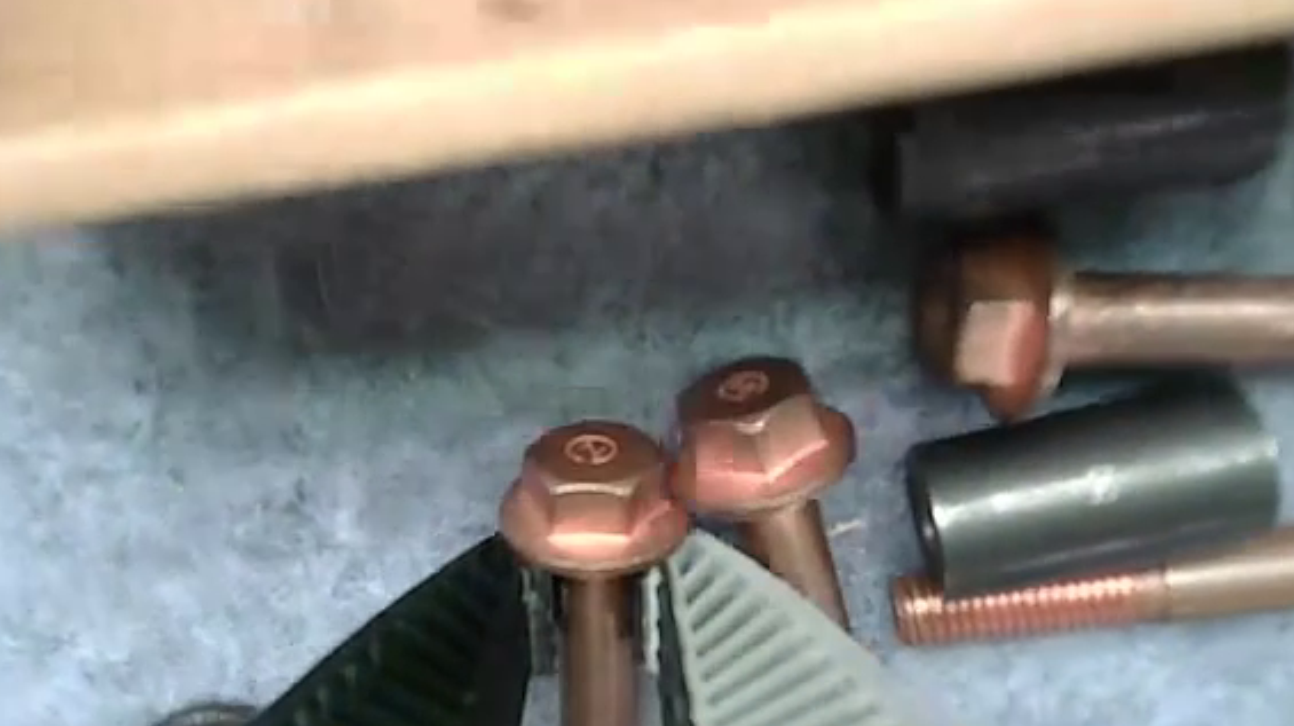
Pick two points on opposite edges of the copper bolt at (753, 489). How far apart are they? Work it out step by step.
True span ≈ 1.4 cm
Endpoints: (674, 486), (818, 492)
Apparent span = √((818 − 674)² + (492 − 486)²) = 144 px
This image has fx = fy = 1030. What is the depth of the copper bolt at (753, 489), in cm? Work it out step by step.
Distance from the camera = focal length × true span ÷ apparent span = 1030 × 1.4 ÷ 144 = 10.0 cm
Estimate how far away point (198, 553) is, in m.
0.128
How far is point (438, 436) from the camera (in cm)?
12.2
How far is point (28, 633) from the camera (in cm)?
13.3
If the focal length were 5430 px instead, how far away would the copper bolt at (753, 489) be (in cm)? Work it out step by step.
Distance from the camera = focal length × true span ÷ apparent span = 5430 × 1.4 ÷ 144 = 52.8 cm
